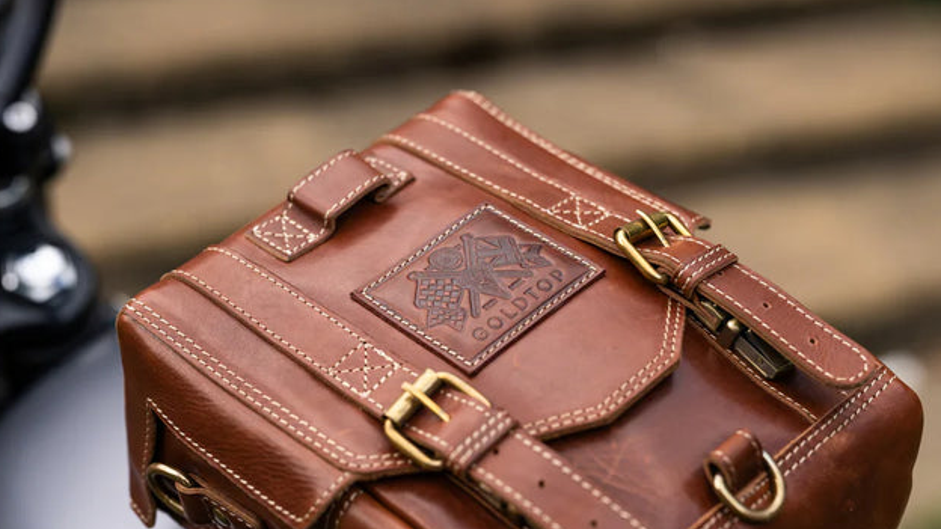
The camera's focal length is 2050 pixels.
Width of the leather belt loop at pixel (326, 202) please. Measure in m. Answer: about 0.024 m
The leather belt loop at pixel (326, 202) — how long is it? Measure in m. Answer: about 0.059 m
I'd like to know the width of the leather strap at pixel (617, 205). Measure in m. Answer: about 0.026 m
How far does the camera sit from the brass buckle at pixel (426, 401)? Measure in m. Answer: about 0.716 m
